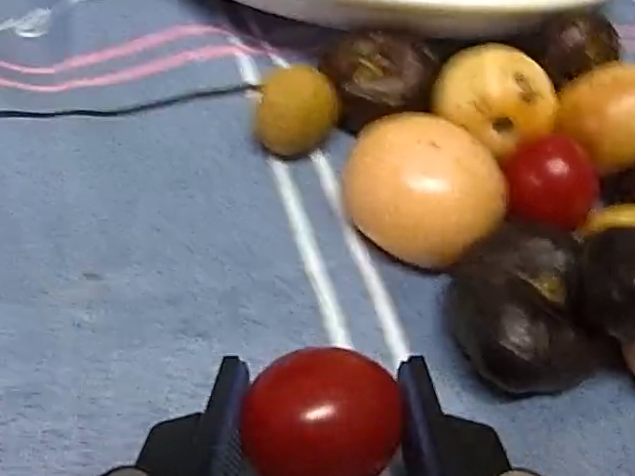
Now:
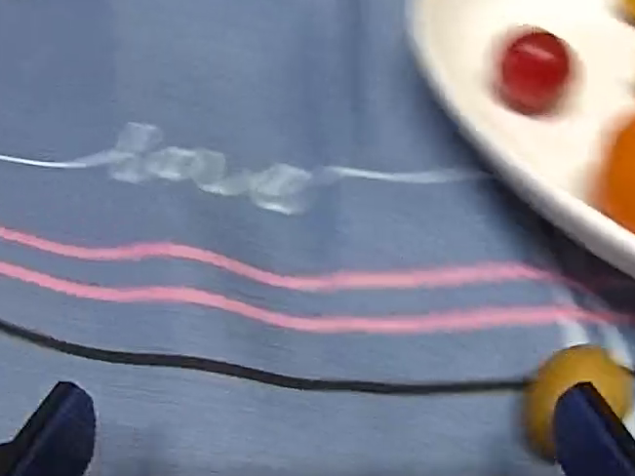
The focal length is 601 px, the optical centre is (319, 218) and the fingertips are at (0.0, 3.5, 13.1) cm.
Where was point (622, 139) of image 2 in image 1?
out of view
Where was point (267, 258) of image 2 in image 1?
[22, 60]
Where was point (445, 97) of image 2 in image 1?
out of view
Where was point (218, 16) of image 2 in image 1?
out of view
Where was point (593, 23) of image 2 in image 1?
out of view
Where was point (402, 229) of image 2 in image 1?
[118, 25]
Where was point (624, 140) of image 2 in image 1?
out of view
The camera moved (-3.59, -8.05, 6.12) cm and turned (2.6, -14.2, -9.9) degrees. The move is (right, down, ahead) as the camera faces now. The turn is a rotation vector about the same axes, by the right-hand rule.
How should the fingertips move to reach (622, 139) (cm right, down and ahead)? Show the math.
Match in image 1: out of view, so can't triangulate
Depth by eye ≈ 15.9 cm
Right of the camera ≈ 8.9 cm
Down from the camera ≈ -2.3 cm
From the fingertips = (right, down, depth) - fingertips = (8.9, -2.3, 15.9) - (0.0, 3.5, 13.1) = (8.9, -5.8, 2.8) cm
Is that point where the fingertips would close? no
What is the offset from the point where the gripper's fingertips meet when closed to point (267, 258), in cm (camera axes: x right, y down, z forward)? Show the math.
Match in image 1: (22, 60)
Lens distortion: too large to triangulate
Depth by eye ≈ 17.5 cm
Right of the camera = (x - centre x) × depth / focal length = (267 - 319) × 17.5 / 601 = -1.5 cm
Down from the camera = (y - centre y) × depth / focal length = (258 - 218) × 17.5 / 601 = 1.2 cm
From the fingertips = (right, down, depth) - fingertips = (-1.5, 1.2, 17.5) - (0.0, 3.5, 13.1) = (-1.5, -2.3, 4.4) cm
Is that point where the fingertips would close? no
